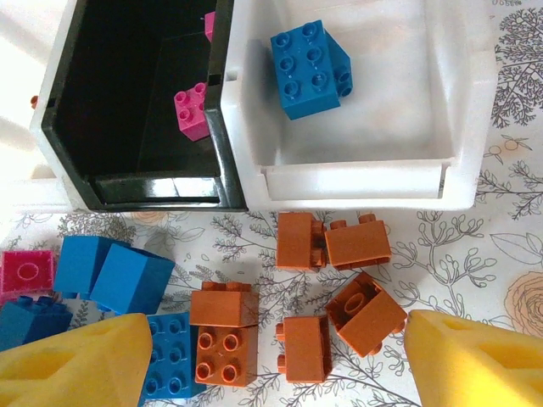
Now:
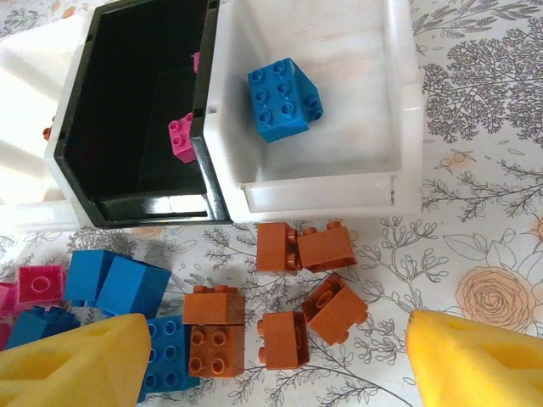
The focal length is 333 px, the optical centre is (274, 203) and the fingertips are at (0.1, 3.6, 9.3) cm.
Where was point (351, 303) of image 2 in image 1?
[388, 310]
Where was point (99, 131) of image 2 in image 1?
[95, 100]
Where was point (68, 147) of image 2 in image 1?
[58, 117]
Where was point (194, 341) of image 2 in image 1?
[202, 344]
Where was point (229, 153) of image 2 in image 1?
[249, 130]
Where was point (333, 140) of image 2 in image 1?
[363, 120]
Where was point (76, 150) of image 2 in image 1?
[68, 121]
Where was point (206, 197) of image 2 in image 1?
[219, 181]
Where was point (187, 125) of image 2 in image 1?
[195, 97]
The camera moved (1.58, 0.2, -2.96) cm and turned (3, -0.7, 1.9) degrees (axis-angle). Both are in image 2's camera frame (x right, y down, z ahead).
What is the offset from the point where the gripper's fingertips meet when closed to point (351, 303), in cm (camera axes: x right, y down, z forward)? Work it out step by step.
In image 1: (388, 310)
Lens distortion: small
Without the rotation = (388, 310) rotated by (-3, 0.7, -1.9) degrees = (399, 326)
Parallax in x = 399 - 351 = 48 px
Pixels from centre = 399 - 274 = 125 px
Depth = (focal length * move right - pixels from centre * move ahead) / parallax = (333 * 1.58 - 125 * (-2.96)) / 48 = (526.14 - (-370)) / 48 = 896.14 / 48 = 18.7 cm
Right of the camera = (x - centre x) * depth / focal length = (351 - 274) * 18.7 / 333 = 4.3 cm
Down from the camera = (y - centre y) * depth / focal length = (303 - 203) * 18.7 / 333 = 5.6 cm
Offset = (right, down, depth) - fingertips = (4.3, 5.6, 18.7) - (0.1, 3.6, 9.3) = (4.2, 2.0, 9.4) cm
Between the fingers? no
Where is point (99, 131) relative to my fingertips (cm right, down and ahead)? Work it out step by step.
In image 1: (95, 100)
Lens distortion: small
Without the rotation = (95, 100) rotated by (-3, 0.7, -1.9) degrees = (100, 125)
Parallax in y = 125 - 131 = -6 px, too small to triangulate
Depth ≈ 26.2 cm
Right of the camera ≈ -13.9 cm
Down from the camera ≈ -5.8 cm
Offset = (right, down, depth) - fingertips = (-13.9, -5.8, 26.2) - (0.1, 3.6, 9.3) = (-14.0, -9.4, 16.9) cm
Between the fingers? no
